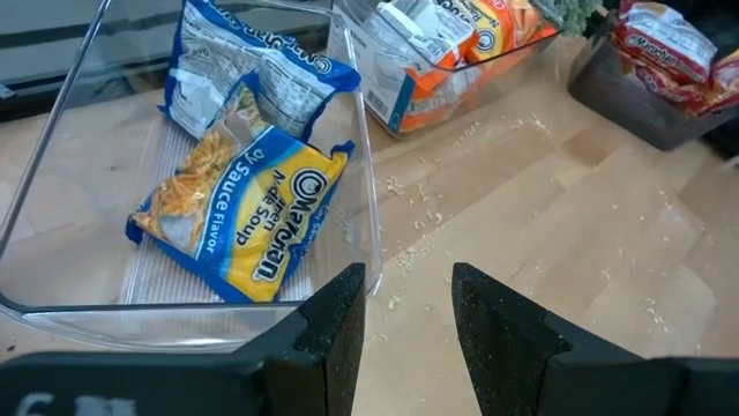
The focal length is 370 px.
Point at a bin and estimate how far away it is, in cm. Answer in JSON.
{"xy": [94, 288], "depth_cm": 23.2}
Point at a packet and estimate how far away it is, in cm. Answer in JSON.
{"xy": [232, 215], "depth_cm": 24.4}
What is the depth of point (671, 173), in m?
0.508
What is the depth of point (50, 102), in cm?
28.3
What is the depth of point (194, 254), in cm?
24.3
